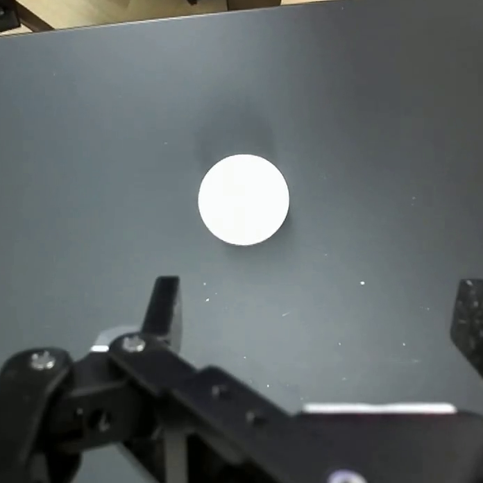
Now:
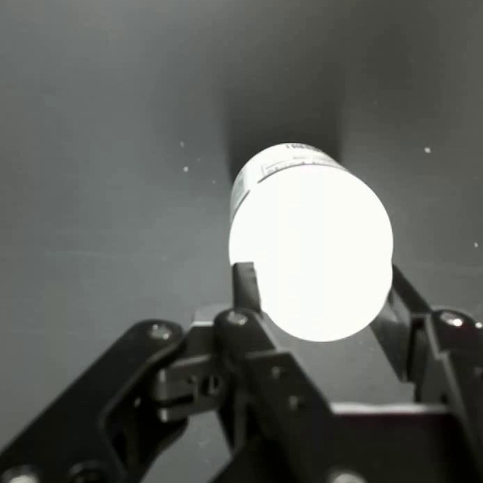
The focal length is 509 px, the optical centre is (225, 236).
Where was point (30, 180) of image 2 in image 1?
[105, 309]
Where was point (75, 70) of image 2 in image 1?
[138, 239]
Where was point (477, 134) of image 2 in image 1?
[393, 269]
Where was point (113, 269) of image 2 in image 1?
hidden
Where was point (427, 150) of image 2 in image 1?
[363, 280]
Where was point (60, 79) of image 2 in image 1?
[128, 244]
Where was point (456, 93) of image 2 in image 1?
[376, 245]
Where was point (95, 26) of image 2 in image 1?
[152, 213]
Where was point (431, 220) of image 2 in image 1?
[372, 325]
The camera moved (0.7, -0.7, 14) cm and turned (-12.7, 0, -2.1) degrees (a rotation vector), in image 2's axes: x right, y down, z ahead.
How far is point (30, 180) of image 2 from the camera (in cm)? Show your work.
Match in image 1: (105, 309)
Lens distortion: small
With the camera's turn undone = (105, 309) rotated by (12.7, 0, 2.1) degrees = (105, 191)
Shift in x = 105 - 30 = 75 px
Pixels from centre = 105 - 225 = -120 px
Depth = (focal length * move right - pixels from centre * move ahead) / shift = (509 * 0.7 - (-120) * 14) / 75 = (356.3 - (-1680)) / 75 = 2036.3 / 75 = 27.2 cm
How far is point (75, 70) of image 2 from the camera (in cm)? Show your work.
Match in image 1: (138, 239)
Lens distortion: small
With the camera's turn undone = (138, 239) rotated by (12.7, 0, 2.1) degrees = (138, 121)
Shift in x = 138 - 75 = 63 px
Pixels from centre = 138 - 225 = -87 px
Depth = (focal length * move right - pixels from centre * move ahead) / shift = (509 * 0.7 - (-87) * 14) / 63 = (356.3 - (-1218)) / 63 = 1574.3 / 63 = 25.0 cm
